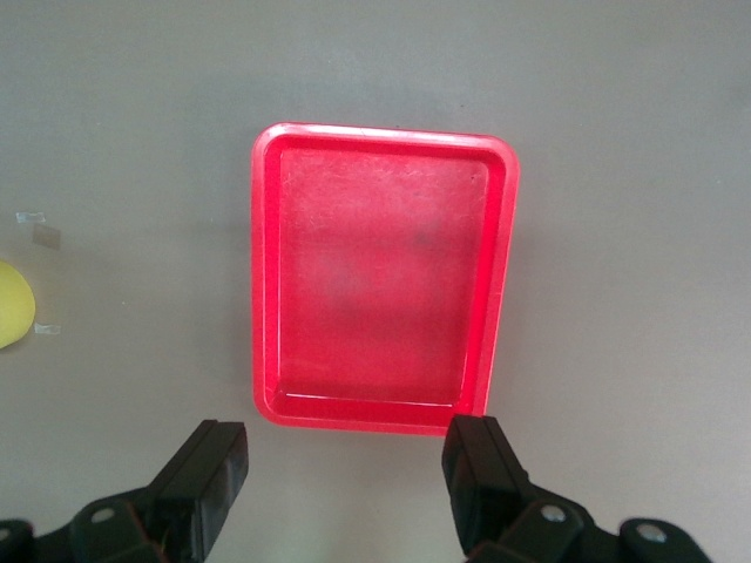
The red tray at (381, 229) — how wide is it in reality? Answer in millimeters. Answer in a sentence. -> The real width of the red tray at (381, 229) is roughly 262 millimeters.
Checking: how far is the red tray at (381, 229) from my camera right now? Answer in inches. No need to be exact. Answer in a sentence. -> The red tray at (381, 229) sits 19 inches from the camera.
